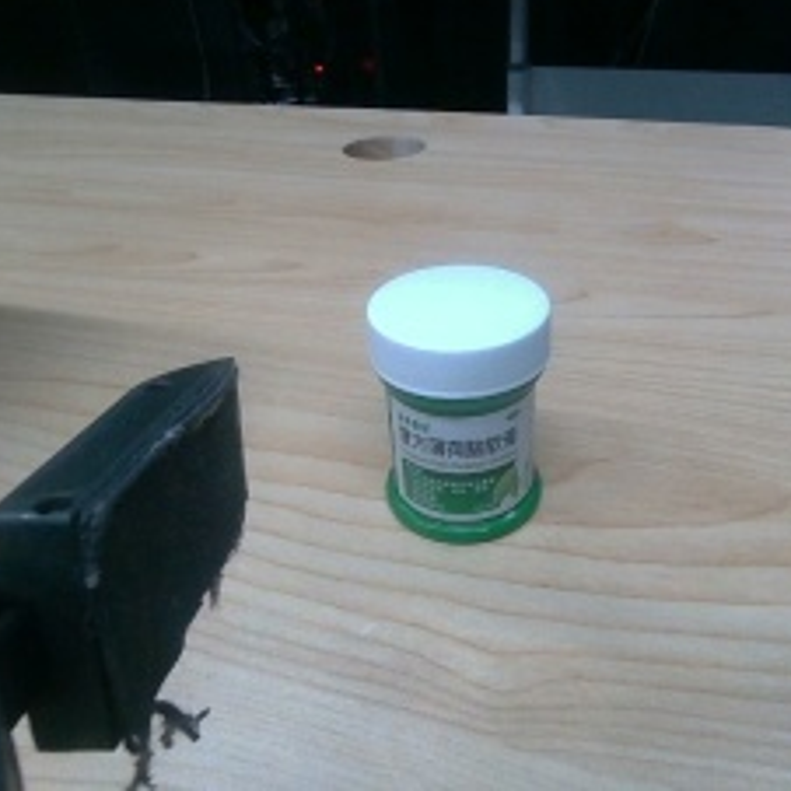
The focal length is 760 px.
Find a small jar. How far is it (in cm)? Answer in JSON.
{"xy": [460, 316], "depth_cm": 16.5}
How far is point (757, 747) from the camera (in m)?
0.14
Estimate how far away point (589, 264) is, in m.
0.31
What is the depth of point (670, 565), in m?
0.17
